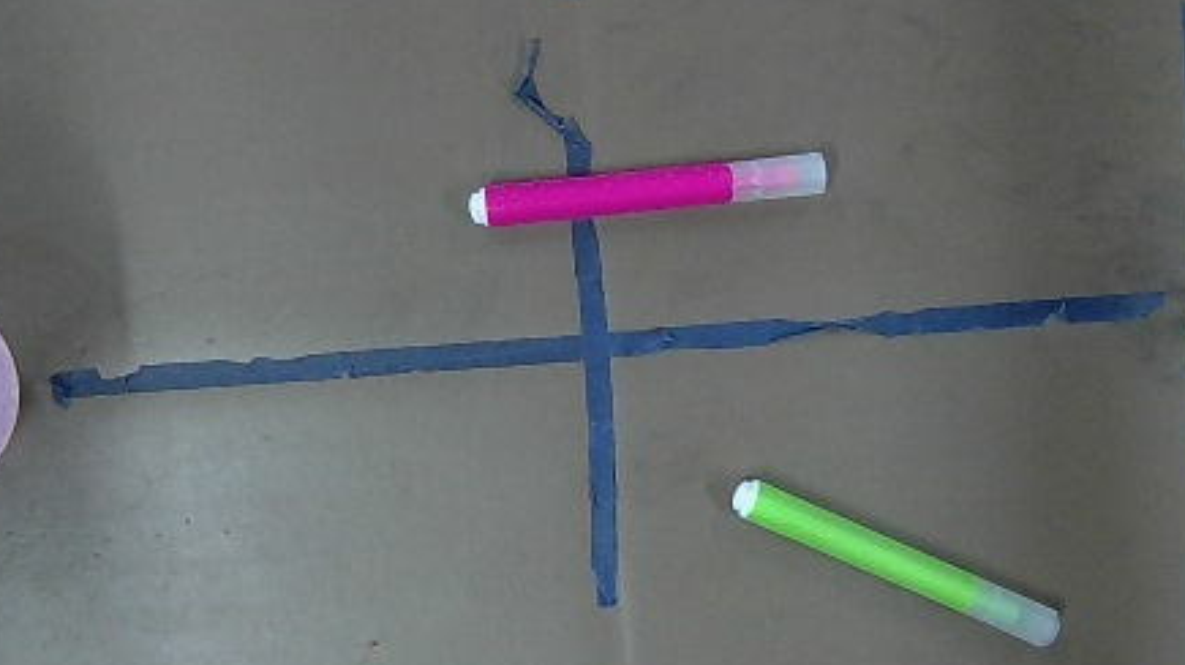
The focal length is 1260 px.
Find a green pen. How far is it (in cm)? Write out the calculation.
Location: (766, 505)
Endpoints: (734, 492), (1058, 633)
Span in pixels = √((1058 − 734)² + (633 − 492)²) = 353 px
Real span ≈ 13.6 cm
Distance = focal length × real span / span in pixels = 1260 × 13.6 / 353 = 48.5 cm
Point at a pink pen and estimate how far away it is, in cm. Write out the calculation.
Location: (796, 173)
Endpoints: (469, 208), (827, 172)
Span in pixels = √((827 − 469)² + (208 − 172)²) = 360 px
Real span ≈ 13.6 cm
Distance = focal length × real span / span in pixels = 1260 × 13.6 / 360 = 47.6 cm
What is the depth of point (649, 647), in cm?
49.2
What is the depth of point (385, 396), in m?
0.485
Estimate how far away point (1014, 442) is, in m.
0.489
